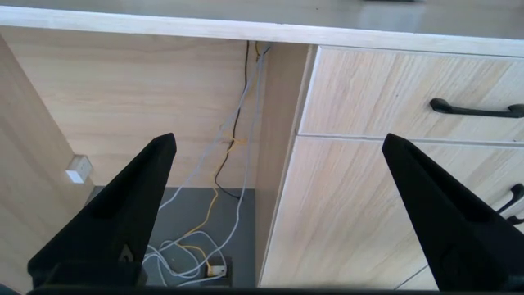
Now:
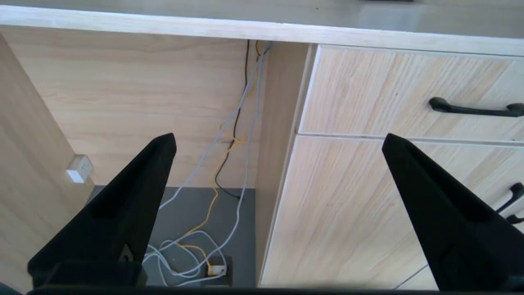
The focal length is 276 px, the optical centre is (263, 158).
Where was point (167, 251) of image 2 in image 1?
[167, 252]
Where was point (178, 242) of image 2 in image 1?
[177, 243]
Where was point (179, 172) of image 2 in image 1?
[179, 172]
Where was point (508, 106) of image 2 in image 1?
[509, 107]
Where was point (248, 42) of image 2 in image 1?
[248, 42]
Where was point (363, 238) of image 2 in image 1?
[364, 239]
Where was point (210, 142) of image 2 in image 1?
[210, 143]
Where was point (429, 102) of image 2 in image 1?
[430, 103]
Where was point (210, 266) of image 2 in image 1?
[210, 267]
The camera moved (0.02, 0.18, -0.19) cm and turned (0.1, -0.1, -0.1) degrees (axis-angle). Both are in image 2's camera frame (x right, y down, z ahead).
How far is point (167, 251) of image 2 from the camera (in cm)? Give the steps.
In image 1: (167, 252)
Lens distortion: small
Corrected for the turn = (167, 252) rotated by (-0.1, 0.1, 0.1) degrees = (167, 252)
Disparity in y = 252 − 251 = 1 px, too small to triangulate
Depth by eye ≈ 107.4 cm
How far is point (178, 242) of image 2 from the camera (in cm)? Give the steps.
In image 1: (177, 243)
Lens distortion: small
Corrected for the turn = (177, 243) rotated by (-0.1, 0.1, 0.1) degrees = (177, 243)
Disparity in x = 177 − 178 = -1 px, too small to triangulate
Depth by eye ≈ 109.2 cm
